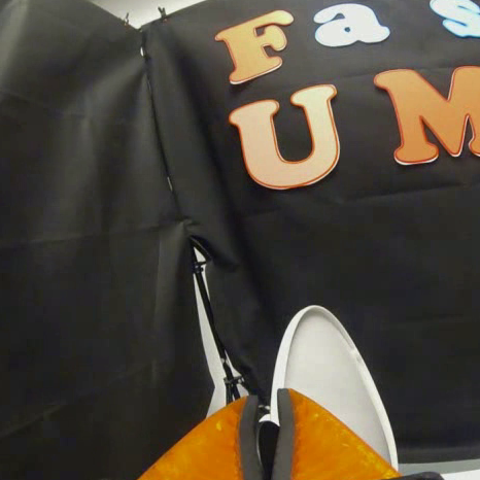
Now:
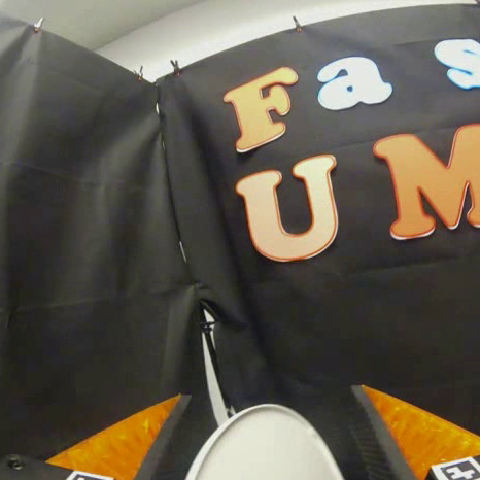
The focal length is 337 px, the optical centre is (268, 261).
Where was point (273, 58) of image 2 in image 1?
[267, 2]
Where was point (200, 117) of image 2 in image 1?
[189, 57]
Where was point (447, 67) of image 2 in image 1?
[442, 18]
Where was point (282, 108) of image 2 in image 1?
[278, 44]
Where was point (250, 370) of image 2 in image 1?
[245, 314]
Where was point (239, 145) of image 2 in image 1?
[233, 78]
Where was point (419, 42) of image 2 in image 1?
out of view
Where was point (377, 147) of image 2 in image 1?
[377, 79]
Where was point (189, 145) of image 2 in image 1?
[176, 83]
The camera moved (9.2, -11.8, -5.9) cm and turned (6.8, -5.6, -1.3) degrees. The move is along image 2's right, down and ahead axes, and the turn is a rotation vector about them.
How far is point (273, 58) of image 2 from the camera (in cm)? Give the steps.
Match in image 1: (267, 2)
Lens distortion: too large to triangulate
Estimated depth ≈ 109.2 cm
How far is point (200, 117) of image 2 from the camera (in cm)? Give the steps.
Match in image 1: (189, 57)
Lens distortion: too large to triangulate
Estimated depth ≈ 123.4 cm
